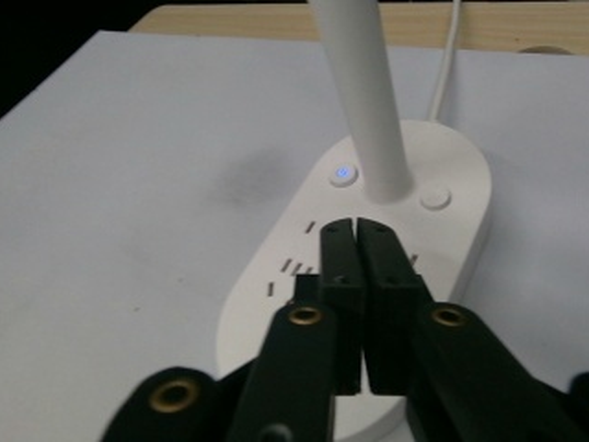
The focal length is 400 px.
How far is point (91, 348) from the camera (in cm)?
24.9
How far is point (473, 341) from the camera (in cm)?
6.3
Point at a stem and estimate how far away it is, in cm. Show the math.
Pixel: (365, 102)
Endpoints: (341, 104), (393, 88)
Span in pixels = √((393 - 341)² + (104 - 88)²) = 54 px
Physical span ≈ 2.1 cm
Distance from the camera = focal length · physical span / span in pixels = 400 · 2.1 / 54 = 15.6 cm
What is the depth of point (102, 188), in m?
0.339
